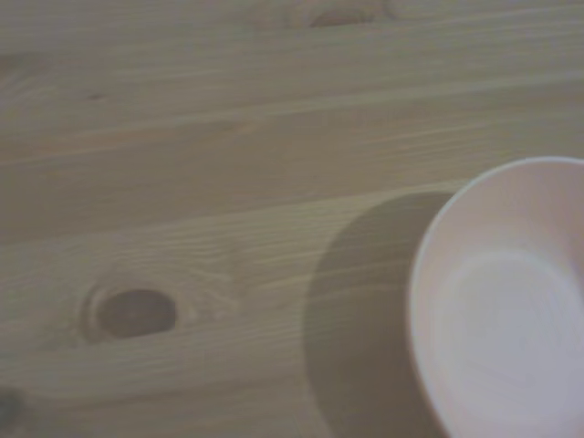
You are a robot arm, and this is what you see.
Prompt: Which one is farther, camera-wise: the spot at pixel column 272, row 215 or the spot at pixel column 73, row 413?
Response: The spot at pixel column 272, row 215

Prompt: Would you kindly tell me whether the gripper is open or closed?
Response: I'm sorry, but the gripper isn't visible in this photo, so I can't tell whether it is open or closed.

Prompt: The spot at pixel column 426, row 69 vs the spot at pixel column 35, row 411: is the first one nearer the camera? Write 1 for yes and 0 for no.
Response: 0

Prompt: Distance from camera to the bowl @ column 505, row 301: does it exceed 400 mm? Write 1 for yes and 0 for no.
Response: 0

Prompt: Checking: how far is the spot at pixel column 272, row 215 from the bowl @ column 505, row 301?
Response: 108 mm

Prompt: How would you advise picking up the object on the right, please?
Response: Please grip it gently by its rim, with one finger inside and one outside, and keep it level as you lift.

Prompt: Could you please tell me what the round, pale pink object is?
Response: It looks like a bowl.

